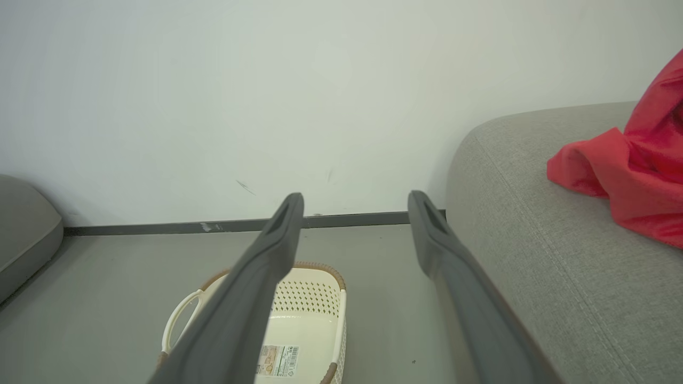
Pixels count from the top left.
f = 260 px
I wonder if pixel [201, 34] is further away from the camera than pixel [590, 111]. Write 1 for yes and 0 for no.
1
Depth estimate for pixel [607, 14], please. Roughly is fine.
393 mm.
Distance of pixel [120, 31] from the lens? Roughly is fine.
511 mm.
If I drew a straight line from pixel [201, 34] to pixel [191, 142], how long would it be? Roughly is fine.
261 mm.
Work out which of pixel [365, 263] and pixel [571, 367] is closer to the camera.
Pixel [571, 367].
depth of pixel [191, 142]
Roughly is fine.
653 mm.
